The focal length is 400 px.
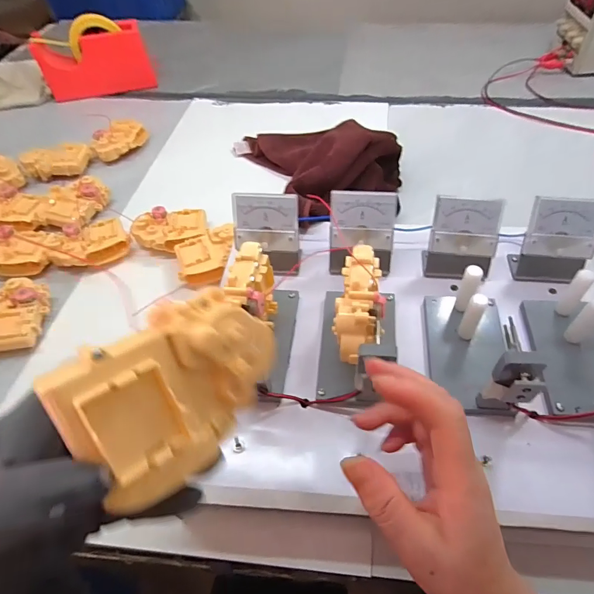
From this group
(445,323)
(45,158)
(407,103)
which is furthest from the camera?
(407,103)

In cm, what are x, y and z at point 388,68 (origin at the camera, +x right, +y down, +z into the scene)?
(21.4, -51.4, 92.8)

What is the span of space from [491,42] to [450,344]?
0.960m

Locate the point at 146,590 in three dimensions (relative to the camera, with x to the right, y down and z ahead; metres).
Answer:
(-0.266, 0.528, 0.697)

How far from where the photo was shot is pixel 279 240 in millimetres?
411

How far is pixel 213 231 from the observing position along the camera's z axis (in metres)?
0.545

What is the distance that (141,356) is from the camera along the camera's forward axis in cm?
16.7

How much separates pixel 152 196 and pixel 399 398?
0.545 metres

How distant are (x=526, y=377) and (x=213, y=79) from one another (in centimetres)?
90.4

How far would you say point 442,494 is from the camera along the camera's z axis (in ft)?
0.649

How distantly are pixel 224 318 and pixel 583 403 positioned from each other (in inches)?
11.89

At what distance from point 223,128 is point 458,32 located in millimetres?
737

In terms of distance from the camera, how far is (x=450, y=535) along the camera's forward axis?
19.2 centimetres

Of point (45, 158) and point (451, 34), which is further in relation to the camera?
point (451, 34)

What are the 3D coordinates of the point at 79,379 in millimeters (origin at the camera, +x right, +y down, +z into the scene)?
(-79, 31, 152)

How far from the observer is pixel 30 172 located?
2.244 feet

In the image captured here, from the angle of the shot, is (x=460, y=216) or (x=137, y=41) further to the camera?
(x=137, y=41)

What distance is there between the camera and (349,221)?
0.403 m

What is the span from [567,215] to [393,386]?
0.945 ft

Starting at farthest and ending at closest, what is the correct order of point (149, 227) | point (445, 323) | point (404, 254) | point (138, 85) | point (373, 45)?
point (373, 45)
point (138, 85)
point (149, 227)
point (404, 254)
point (445, 323)

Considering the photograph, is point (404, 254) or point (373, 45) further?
point (373, 45)

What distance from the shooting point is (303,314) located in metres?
0.398

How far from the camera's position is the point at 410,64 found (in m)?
0.930
